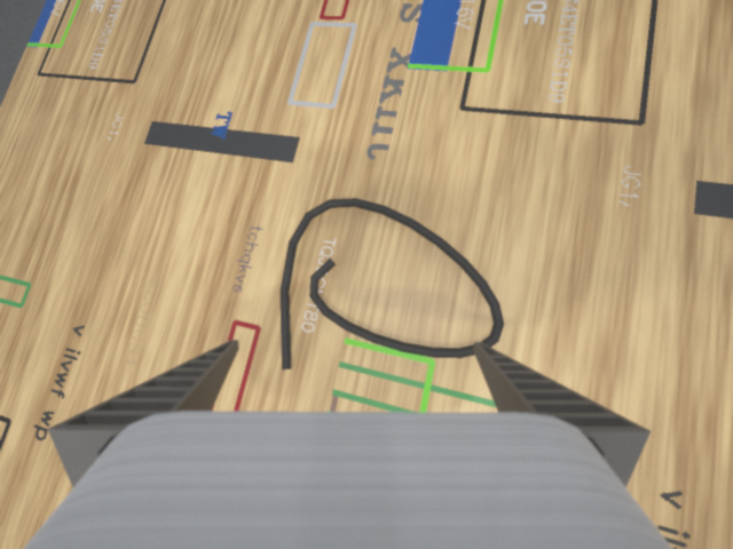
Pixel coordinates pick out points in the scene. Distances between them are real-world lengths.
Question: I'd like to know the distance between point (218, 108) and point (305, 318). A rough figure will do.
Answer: about 18 cm

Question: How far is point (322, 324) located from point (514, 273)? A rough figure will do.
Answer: about 12 cm

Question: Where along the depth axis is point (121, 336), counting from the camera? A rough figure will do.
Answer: about 24 cm

